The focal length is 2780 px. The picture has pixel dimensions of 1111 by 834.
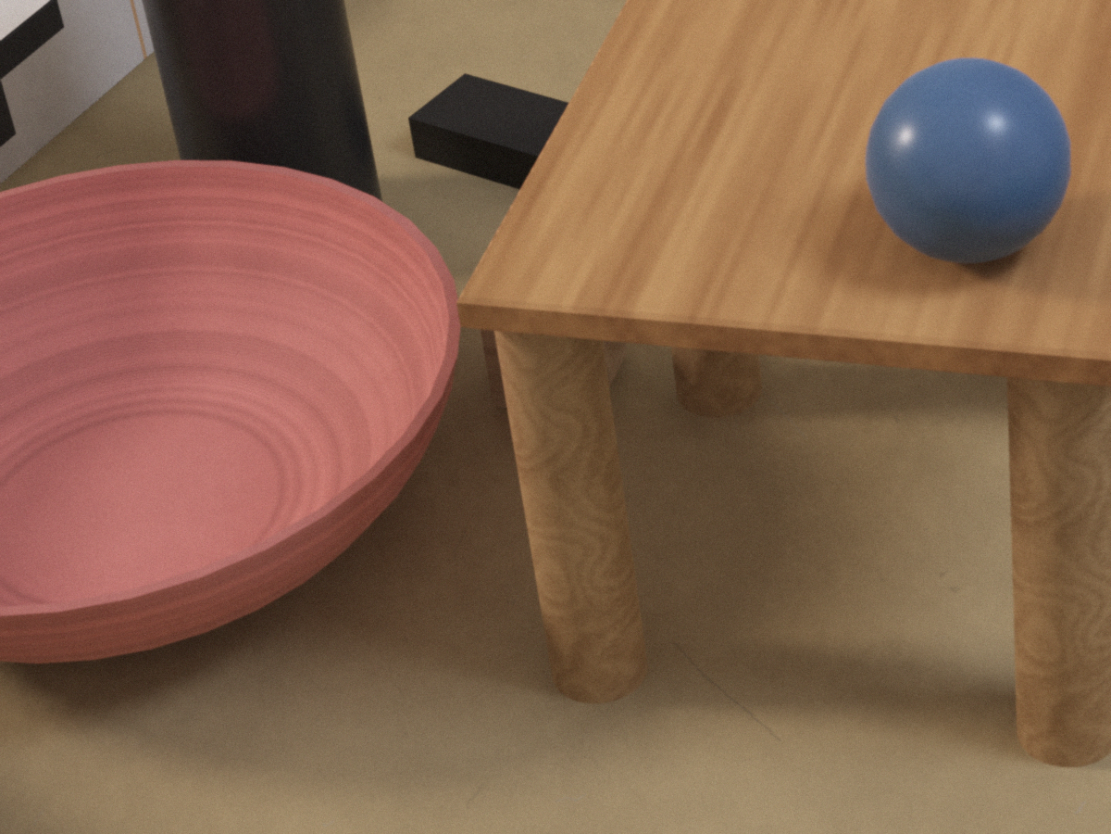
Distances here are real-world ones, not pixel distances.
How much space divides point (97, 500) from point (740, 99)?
0.20 metres

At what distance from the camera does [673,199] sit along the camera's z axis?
58.0cm

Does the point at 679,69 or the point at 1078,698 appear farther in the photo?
the point at 679,69

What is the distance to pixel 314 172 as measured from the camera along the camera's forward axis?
755 mm

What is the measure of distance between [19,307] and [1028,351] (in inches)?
12.44

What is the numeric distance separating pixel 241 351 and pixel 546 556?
0.528 feet

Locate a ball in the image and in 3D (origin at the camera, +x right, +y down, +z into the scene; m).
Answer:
(968, 160), at (0.078, -0.048, 0.522)

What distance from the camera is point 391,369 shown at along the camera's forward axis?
70.1 centimetres

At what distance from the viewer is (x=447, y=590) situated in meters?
0.66

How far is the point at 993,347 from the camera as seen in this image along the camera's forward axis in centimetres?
52.7

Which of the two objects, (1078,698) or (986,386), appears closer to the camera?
(1078,698)

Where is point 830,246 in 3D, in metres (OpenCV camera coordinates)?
(0.055, -0.034, 0.559)

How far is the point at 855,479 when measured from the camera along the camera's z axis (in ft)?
2.22

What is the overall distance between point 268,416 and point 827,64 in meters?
0.19

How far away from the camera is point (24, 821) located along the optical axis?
61.9 centimetres

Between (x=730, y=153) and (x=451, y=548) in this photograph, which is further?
(x=451, y=548)

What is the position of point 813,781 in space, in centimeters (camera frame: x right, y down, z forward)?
(5.6, 7.9, 59.9)

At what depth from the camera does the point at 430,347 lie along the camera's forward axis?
684 mm
